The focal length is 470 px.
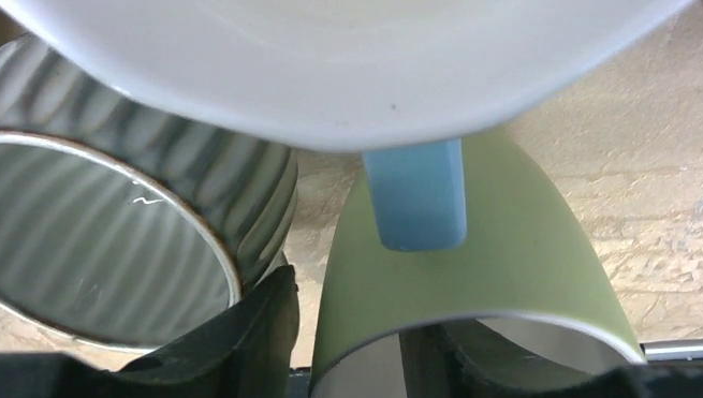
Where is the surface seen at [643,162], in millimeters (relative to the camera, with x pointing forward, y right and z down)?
(182, 114, -14)

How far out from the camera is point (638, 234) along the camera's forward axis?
0.205 m

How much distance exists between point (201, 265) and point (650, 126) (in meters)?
0.176

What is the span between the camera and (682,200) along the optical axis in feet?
0.629

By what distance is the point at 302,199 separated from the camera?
8.00 inches

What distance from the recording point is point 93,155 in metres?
0.101

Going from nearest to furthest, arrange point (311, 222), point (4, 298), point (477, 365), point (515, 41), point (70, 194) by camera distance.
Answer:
point (515, 41), point (477, 365), point (4, 298), point (70, 194), point (311, 222)

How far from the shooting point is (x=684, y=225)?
20.0cm

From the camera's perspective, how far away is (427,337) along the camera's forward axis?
90 mm

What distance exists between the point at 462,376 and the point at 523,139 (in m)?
0.130

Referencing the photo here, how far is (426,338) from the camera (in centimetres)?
9.1

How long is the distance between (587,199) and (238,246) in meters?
0.150

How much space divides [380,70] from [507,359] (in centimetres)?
5.0

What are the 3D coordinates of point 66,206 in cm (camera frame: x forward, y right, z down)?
(15.3, -9.5, 0.3)

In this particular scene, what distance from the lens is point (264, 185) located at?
12.3 centimetres

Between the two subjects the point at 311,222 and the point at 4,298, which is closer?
the point at 4,298

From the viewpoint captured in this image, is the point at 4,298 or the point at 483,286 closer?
the point at 483,286

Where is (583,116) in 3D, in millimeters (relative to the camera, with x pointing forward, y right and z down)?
(172, 85, -30)

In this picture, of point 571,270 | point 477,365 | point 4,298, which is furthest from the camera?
point 4,298

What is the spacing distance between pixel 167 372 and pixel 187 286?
11.1cm

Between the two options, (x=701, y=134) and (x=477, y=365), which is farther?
(x=701, y=134)

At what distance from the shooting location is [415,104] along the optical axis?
5.3 centimetres

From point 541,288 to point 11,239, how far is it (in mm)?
145
